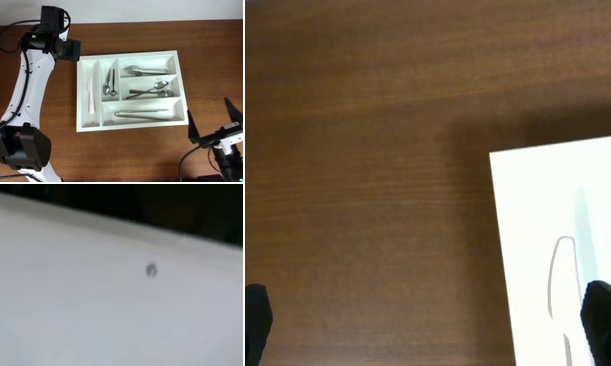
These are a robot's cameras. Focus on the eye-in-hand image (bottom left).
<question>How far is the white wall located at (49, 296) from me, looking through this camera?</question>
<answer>It's about 25.8 inches away.</answer>
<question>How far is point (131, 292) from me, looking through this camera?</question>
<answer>It's about 25.6 inches away.</answer>
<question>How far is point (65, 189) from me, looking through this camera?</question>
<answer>It's about 26.0 inches away.</answer>
